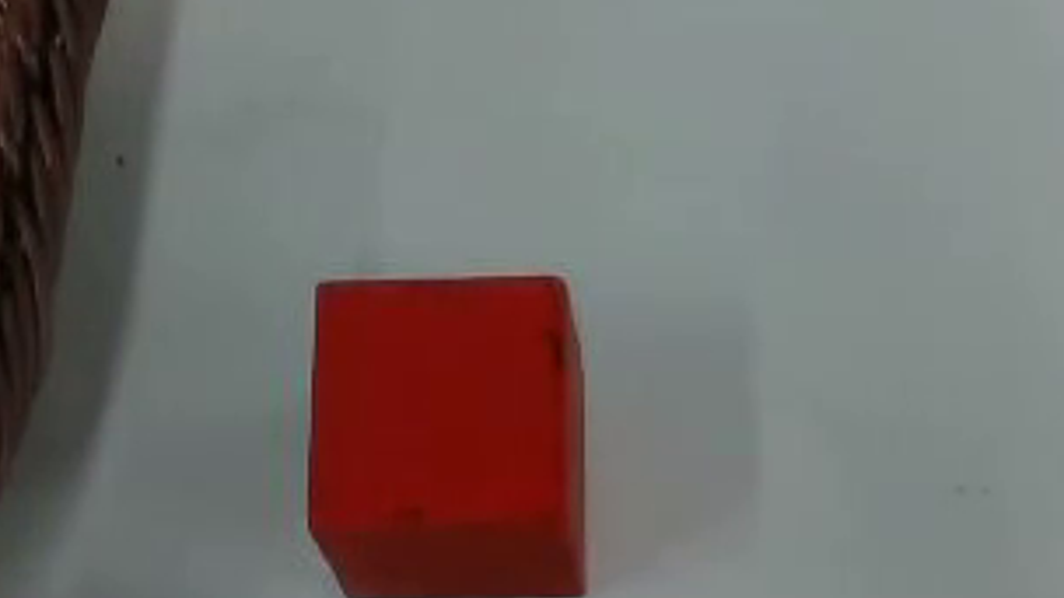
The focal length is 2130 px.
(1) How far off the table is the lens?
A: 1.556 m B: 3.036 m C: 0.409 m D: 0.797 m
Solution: C: 0.409 m
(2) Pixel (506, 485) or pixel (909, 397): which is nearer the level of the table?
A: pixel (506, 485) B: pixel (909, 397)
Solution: B: pixel (909, 397)
